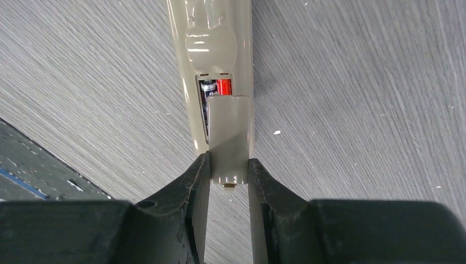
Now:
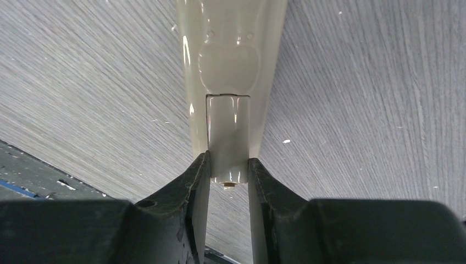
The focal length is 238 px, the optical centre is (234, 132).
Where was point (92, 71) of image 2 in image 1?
[105, 65]
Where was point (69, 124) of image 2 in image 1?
[83, 117]
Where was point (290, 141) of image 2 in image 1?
[280, 132]
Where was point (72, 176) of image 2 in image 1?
[81, 175]
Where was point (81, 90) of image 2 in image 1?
[95, 83]
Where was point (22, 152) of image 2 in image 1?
[40, 148]
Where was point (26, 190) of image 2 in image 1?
[39, 190]
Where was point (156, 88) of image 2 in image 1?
[157, 79]
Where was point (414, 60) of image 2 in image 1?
[380, 45]
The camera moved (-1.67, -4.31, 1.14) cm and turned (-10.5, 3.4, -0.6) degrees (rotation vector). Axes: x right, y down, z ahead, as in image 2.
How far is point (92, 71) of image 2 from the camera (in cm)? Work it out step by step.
Match in image 1: (105, 65)
Lens distortion: small
With the camera's turn undone = (105, 65) rotated by (10.5, -3.4, 0.6) degrees = (76, 10)
Parallax in y = 10 - 71 = -61 px
Pixels from centre = 10 - 132 = -122 px
Depth = (focal length * move down - pixels from centre * move ahead) / parallax = (238 * (-4.31) - (-122) * 1.14) / (-61) = (-1025.78 - (-139.08)) / (-61) = -886.7 / (-61) = 14.5 cm
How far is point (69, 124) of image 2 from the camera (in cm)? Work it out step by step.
Match in image 1: (83, 117)
Lens distortion: small
With the camera's turn undone = (83, 117) rotated by (10.5, -3.4, 0.6) degrees = (58, 69)
Parallax in y = 69 - 124 = -55 px
Pixels from centre = 69 - 132 = -63 px
Depth = (focal length * move down - pixels from centre * move ahead) / parallax = (238 * (-4.31) - (-63) * 1.14) / (-55) = (-1025.78 - (-71.82)) / (-55) = -953.96 / (-55) = 17.3 cm
